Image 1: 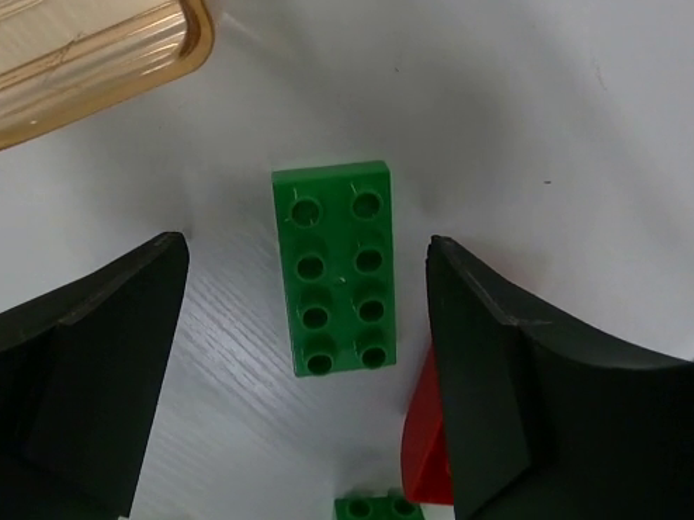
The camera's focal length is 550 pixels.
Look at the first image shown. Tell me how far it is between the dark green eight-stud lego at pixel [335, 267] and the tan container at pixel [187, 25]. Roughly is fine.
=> 74 mm
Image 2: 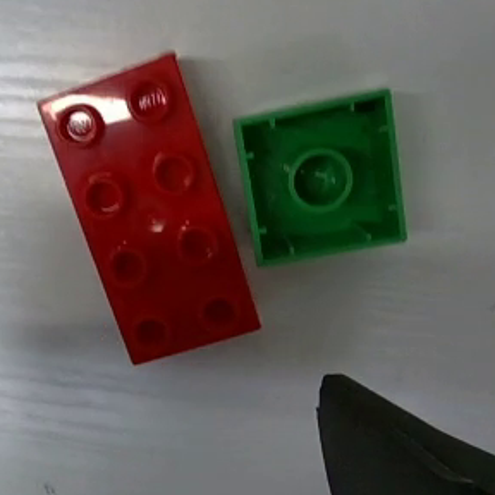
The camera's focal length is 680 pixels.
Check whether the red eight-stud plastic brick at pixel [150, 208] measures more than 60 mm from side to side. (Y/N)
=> N
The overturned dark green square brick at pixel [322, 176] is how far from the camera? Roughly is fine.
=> 145 mm
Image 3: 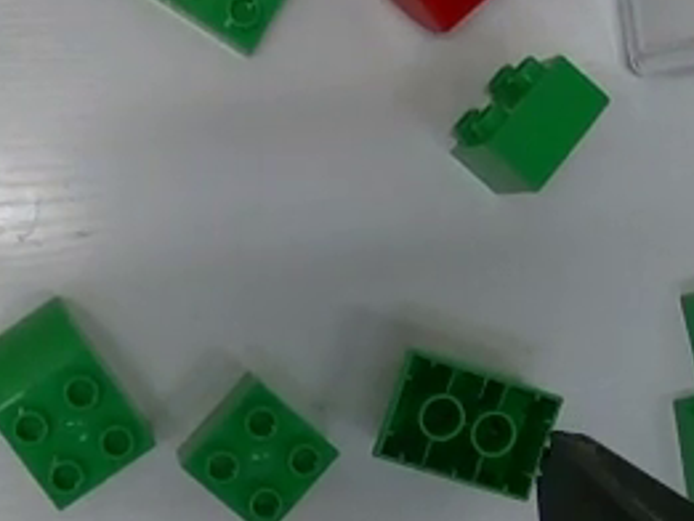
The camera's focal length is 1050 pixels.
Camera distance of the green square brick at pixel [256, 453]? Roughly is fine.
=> 283 mm
